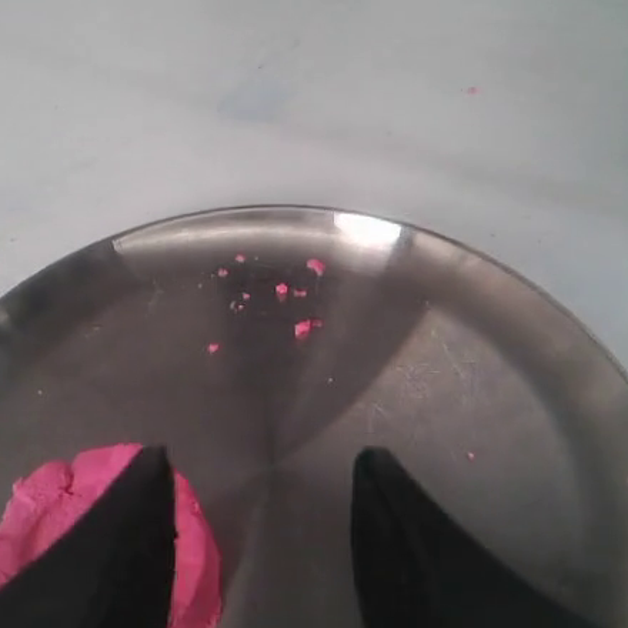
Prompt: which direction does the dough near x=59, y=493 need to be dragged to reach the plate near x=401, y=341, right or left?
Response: right

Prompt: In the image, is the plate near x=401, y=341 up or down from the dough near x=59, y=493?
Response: up

